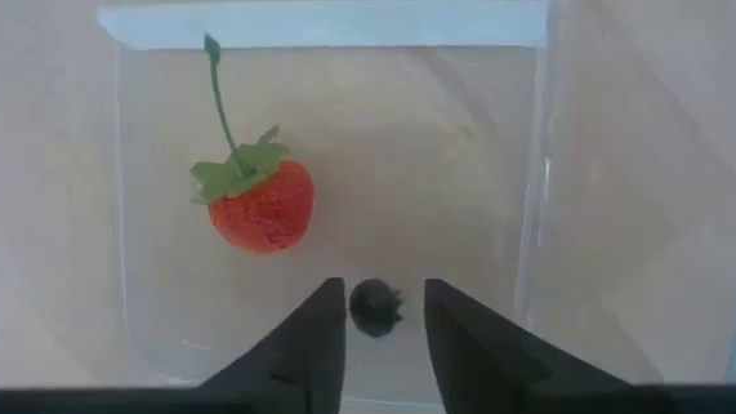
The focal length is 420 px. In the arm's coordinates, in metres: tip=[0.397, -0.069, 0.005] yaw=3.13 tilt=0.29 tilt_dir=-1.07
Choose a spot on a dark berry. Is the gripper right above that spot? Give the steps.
Dark berry: pixel (375, 306)
Spot straight below the gripper: (396, 287)
Offset right in the image ≈ -0.006 m
Offset up in the image ≈ -0.005 m
Image right, in the arm's axes = (cos(yaw), sin(yaw)) = (cos(3.13), sin(3.13)) = (-1.000, 0.012)
Image up, in the arm's axes = (-sin(yaw), cos(yaw)) = (-0.012, -1.000)
Move = offset right × image right + offset up × image up = -0.006 × (-1.000, 0.012) + (-0.005) × (-0.012, -1.000) = (0.006, 0.005) m
Target = tip + move = (0.397, -0.069) + (0.006, 0.005) = (0.403, -0.064) m
Length of the move = √(0.006² + 0.005²) = 0.008 m
Lined up (within 0.02 m)? 0.008 < 0.02, so yes
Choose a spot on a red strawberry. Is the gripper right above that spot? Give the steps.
Red strawberry: pixel (262, 204)
Spot straight below the gripper: (396, 287)
Offset right in the image ≈ -0.034 m
Offset up in the image ≈ 0.025 m
Image right, in the arm's axes = (cos(yaw), sin(yaw)) = (cos(3.13), sin(3.13)) = (-1.000, 0.012)
Image up, in the arm's axes = (-sin(yaw), cos(yaw)) = (-0.012, -1.000)
Move = offset right × image right + offset up × image up = -0.034 × (-1.000, 0.012) + 0.025 × (-0.012, -1.000) = (0.034, -0.025) m
Target = tip + move = (0.397, -0.069) + (0.034, -0.025) = (0.431, -0.094) m
Length of the move = √(0.034² + (-0.025)²) = 0.042 m
Lined up (within 0.02 m)? 0.042 ≥ 0.02, so no
